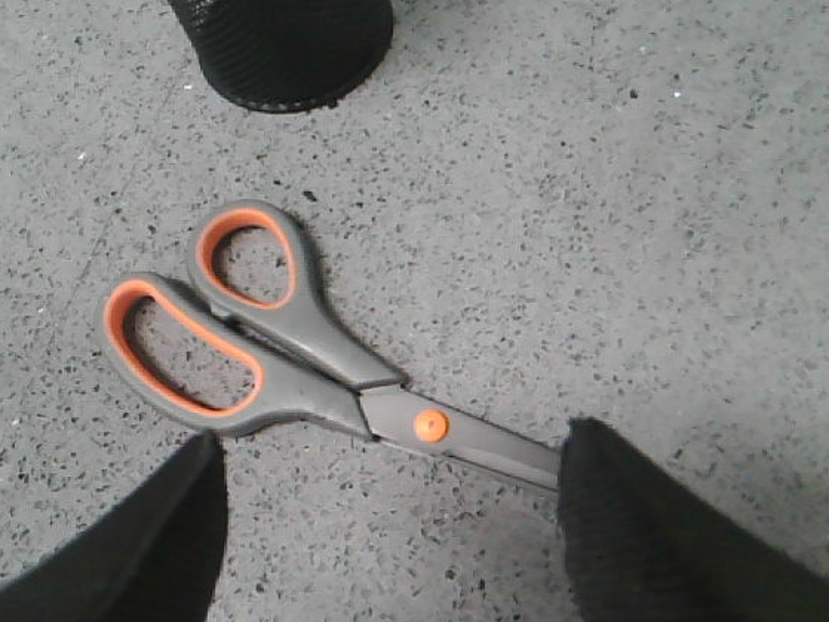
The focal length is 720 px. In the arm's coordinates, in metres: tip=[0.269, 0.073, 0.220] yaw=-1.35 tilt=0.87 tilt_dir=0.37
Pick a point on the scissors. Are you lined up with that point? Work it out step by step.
Scissors: at (325, 379)
Spot straight below the gripper: (467, 565)
Gap right in the picture ≈ -0.040 m
Gap up in the picture ≈ 0.055 m
Picture right, in the arm's axes = (cos(yaw), sin(yaw)) = (cos(-1.35), sin(-1.35)) = (0.219, -0.976)
Picture up, in the arm's axes = (-sin(yaw), cos(yaw)) = (0.976, 0.219)
Move = gap right * picture right + gap up * picture up = -0.040 * (0.219, -0.976) + 0.055 * (0.976, 0.219) = (0.045, 0.051) m
Target = tip + move = (0.269, 0.073) + (0.045, 0.051) = (0.314, 0.124) m
Distance to move = sqrt(0.045^2 + 0.051^2) = 0.068 m
Lined up (within 0.02 m)? 0.068 >= 0.02, so no
